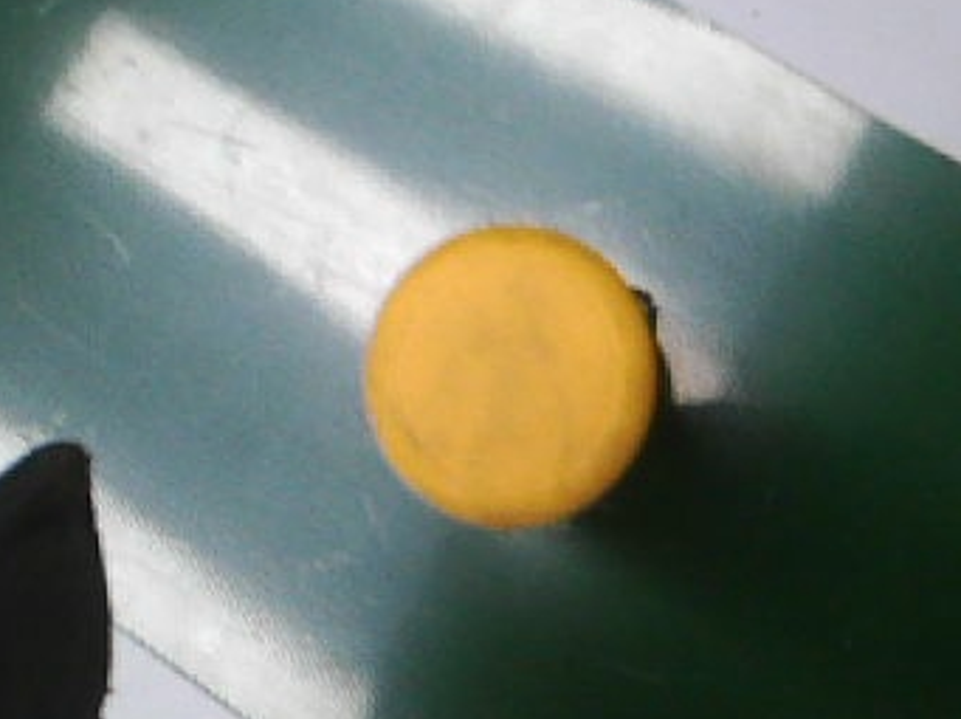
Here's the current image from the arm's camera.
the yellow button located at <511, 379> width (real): 3.4 centimeters
